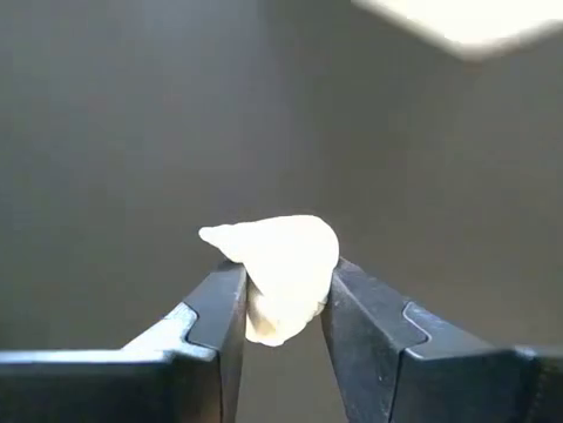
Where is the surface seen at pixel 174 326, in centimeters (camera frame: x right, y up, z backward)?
(-1.9, -2.0, -6.5)

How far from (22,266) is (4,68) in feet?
0.460

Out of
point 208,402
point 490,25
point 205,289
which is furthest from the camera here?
point 490,25

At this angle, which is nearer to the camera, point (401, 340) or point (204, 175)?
point (401, 340)

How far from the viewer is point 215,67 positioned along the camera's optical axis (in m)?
0.240

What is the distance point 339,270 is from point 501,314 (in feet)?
0.644

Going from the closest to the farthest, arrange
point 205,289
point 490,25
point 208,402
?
point 208,402 → point 205,289 → point 490,25

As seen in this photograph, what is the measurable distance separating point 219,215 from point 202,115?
6.5cm

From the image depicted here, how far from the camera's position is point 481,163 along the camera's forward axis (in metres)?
0.234

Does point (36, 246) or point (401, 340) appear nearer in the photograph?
point (401, 340)

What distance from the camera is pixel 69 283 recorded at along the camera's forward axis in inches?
10.26

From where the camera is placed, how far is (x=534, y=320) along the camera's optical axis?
23.9 cm

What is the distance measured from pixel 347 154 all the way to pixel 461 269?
0.099 meters

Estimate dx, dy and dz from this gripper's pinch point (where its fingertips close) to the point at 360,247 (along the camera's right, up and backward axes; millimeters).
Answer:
(46, -4, -133)

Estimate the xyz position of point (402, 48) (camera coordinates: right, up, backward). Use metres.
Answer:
(0.072, 0.097, -0.232)

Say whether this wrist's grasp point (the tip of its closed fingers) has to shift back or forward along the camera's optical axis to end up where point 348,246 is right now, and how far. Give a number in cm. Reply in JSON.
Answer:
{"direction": "forward", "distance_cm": 13.3}

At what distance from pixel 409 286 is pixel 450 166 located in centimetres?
7.7

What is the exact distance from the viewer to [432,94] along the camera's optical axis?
0.233 meters

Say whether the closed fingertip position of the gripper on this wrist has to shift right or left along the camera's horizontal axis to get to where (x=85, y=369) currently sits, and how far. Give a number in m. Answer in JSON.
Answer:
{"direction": "left", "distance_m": 0.021}

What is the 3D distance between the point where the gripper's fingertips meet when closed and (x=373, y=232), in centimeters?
14.2

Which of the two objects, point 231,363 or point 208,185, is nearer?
point 231,363

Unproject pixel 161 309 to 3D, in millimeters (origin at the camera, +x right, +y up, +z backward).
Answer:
(-83, -67, -256)

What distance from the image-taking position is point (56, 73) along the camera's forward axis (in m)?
0.249

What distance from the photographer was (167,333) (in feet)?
0.203

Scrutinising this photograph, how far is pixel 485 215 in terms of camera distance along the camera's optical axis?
9.30 inches

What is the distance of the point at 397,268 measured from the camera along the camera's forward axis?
24.2 centimetres

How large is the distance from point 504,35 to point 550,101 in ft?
0.152
